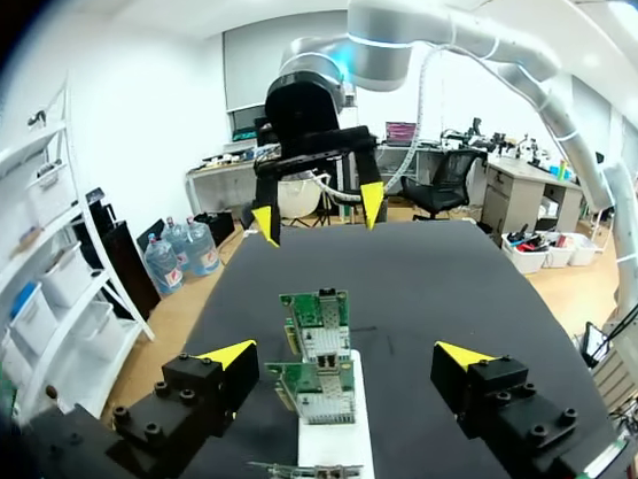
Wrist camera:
what is distance of the point at [226, 94] to the camera
Tell me briefly. Answer: About 2.75 m from the camera.
what is distance of the point at [194, 265] to the camera
Tell me briefly. Answer: About 1.86 m from the camera.
what is distance of the point at [367, 194] to the camera
Tell me briefly. Answer: About 0.21 m from the camera.
what is distance of the cards located at [314, 392] to the camera
Tell me briefly. Answer: About 0.17 m from the camera.
